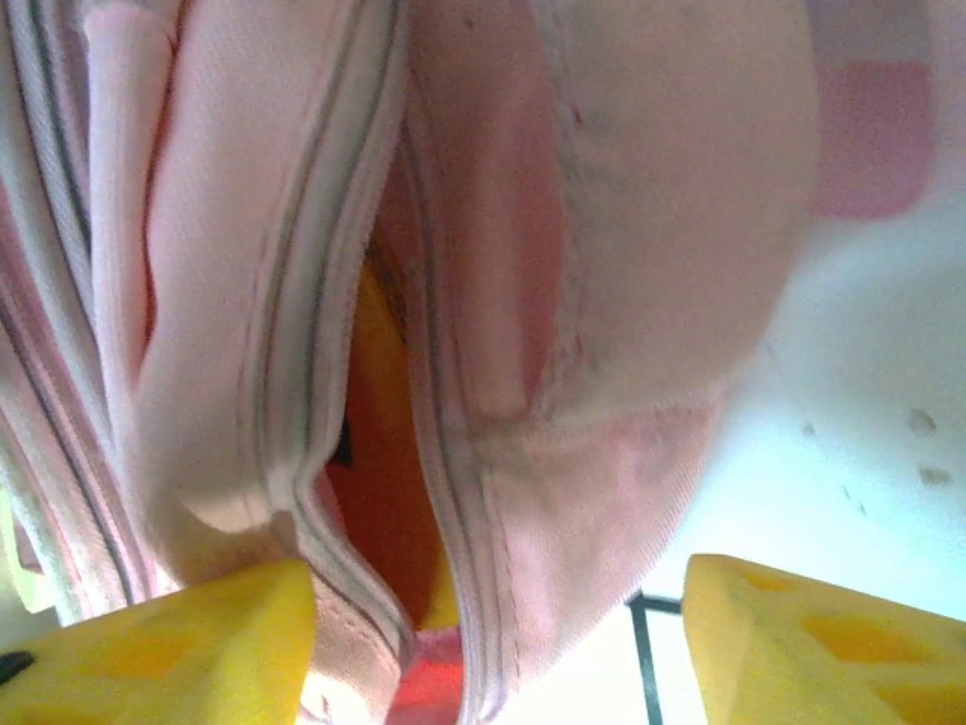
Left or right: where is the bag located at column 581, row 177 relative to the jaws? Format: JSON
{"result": "right"}

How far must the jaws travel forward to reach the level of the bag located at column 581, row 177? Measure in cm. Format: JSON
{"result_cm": 3.1}

